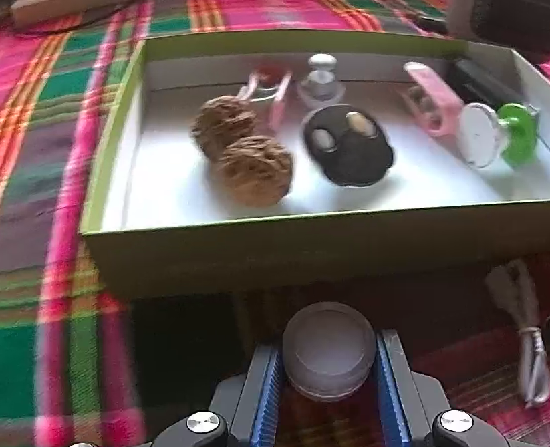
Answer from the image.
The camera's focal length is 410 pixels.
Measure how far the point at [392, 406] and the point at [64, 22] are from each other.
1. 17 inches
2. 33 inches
1
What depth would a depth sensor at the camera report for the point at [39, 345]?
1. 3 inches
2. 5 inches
2
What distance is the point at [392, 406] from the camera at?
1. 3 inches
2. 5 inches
1
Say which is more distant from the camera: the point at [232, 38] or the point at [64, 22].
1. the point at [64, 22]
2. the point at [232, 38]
1
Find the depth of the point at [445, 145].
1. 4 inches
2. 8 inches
2
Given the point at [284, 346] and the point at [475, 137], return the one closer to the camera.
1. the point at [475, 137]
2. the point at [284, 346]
2
